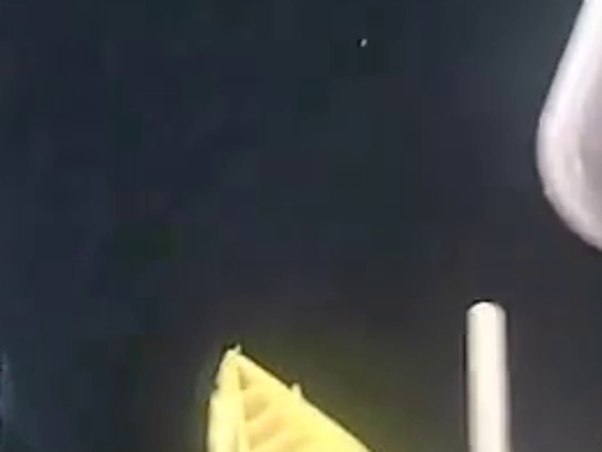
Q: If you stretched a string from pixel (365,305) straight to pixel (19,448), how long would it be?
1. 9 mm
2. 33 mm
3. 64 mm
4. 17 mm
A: 3.
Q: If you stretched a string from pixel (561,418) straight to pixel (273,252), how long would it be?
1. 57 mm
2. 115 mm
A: 1.
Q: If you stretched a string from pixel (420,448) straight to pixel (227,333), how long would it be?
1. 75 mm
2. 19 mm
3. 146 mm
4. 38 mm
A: 4.
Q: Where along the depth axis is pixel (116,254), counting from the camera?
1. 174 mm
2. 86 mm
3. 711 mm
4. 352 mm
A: 1.
